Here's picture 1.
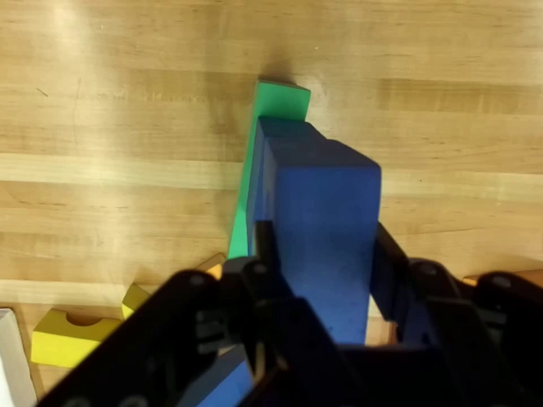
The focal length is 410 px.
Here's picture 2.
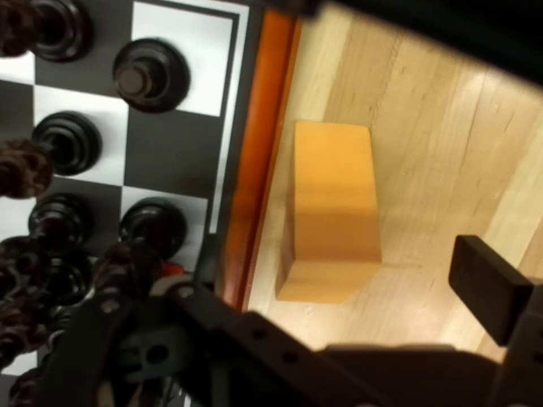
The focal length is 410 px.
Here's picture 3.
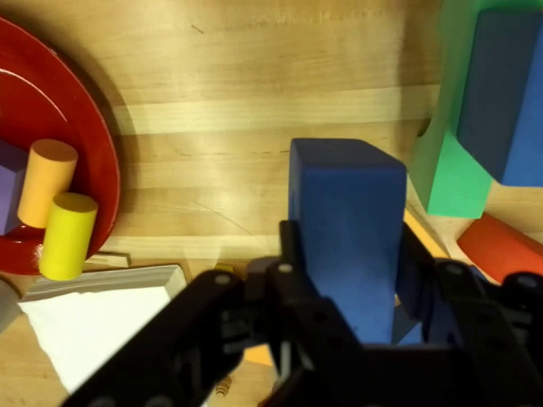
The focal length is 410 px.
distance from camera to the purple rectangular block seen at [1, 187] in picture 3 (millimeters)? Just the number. 367
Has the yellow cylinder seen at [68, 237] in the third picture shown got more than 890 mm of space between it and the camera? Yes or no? No
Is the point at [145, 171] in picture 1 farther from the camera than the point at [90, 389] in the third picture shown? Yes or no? Yes
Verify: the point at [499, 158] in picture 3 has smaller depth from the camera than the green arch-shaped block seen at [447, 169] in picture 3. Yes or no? Yes
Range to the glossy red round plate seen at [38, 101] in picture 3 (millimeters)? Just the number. 366
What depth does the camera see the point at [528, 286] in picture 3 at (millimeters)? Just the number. 116
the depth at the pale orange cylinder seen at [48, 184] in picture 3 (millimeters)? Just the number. 360
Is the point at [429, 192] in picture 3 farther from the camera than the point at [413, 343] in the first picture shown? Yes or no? Yes
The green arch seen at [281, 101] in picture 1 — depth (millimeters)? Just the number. 285
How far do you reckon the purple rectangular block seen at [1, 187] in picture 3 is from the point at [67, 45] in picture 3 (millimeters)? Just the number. 138
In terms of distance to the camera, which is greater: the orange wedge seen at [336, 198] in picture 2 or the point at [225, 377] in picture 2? orange wedge seen at [336, 198] in picture 2
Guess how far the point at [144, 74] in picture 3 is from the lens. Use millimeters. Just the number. 346
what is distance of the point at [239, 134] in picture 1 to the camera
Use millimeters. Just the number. 367
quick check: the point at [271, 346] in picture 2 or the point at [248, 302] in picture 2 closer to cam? point at [271, 346] in picture 2
